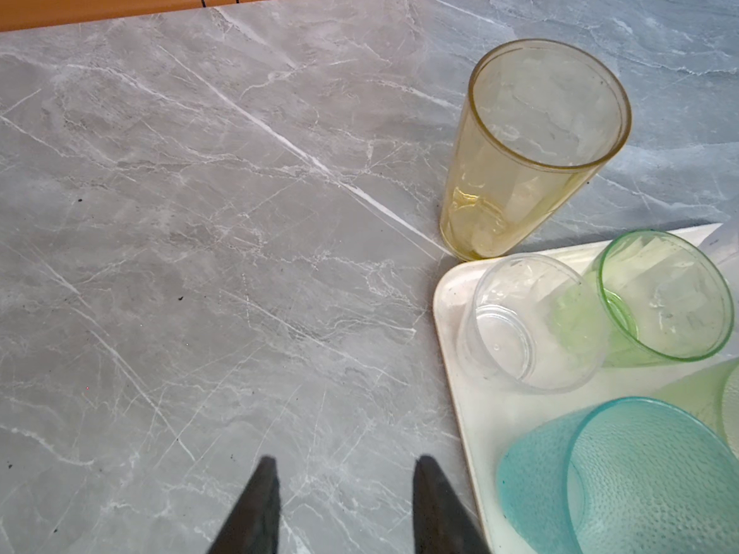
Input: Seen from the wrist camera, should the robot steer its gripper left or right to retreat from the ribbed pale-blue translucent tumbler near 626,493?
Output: Left
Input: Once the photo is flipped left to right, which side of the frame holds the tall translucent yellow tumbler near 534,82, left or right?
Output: Left
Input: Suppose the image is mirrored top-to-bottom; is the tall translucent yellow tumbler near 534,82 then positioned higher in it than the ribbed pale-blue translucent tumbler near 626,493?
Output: No
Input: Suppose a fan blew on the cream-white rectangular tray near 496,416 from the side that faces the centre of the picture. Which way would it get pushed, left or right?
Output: Right
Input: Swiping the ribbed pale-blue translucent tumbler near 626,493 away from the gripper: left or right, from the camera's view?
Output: Right
